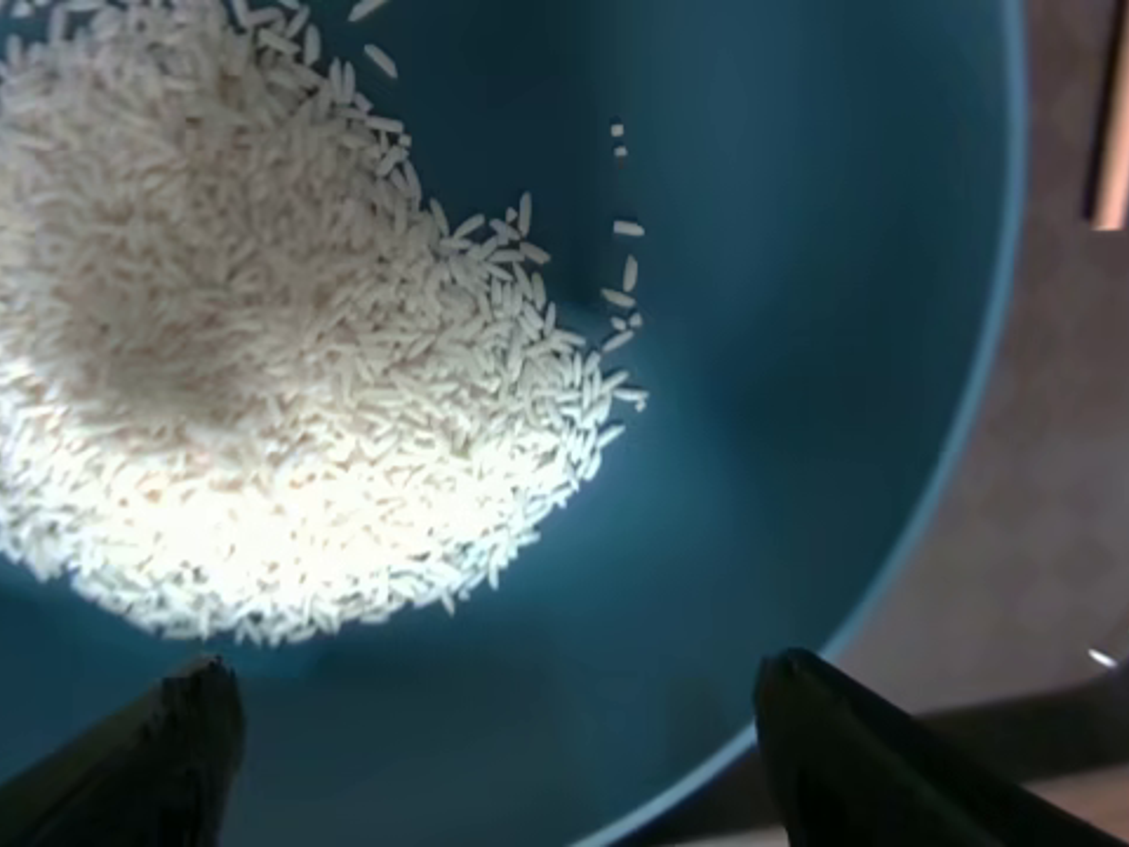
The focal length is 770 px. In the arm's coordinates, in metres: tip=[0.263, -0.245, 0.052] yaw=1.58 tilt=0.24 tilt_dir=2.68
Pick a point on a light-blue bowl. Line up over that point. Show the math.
Light-blue bowl: pixel (516, 725)
Where the gripper would land: (457, 530)
Error right in the picture ≈ 0.009 m
Error up in the picture ≈ -0.028 m
Picture right, in the arm's axes = (cos(yaw), sin(yaw)) = (cos(1.58), sin(1.58)) = (-0.009, 1.000)
Picture up, in the arm's axes = (-sin(yaw), cos(yaw)) = (-1.000, -0.009)
Move = error right × picture right + error up × picture up = 0.009 × (-0.009, 1.000) + (-0.028) × (-1.000, -0.009) = (0.028, 0.009) m
Goal = tip + move = (0.263, -0.245) + (0.028, 0.009) = (0.291, -0.236) m
Length of the move = √(0.028² + 0.009²) = 0.029 m
Lined up already (within 0.02 m)? 0.029 ≥ 0.02, so no
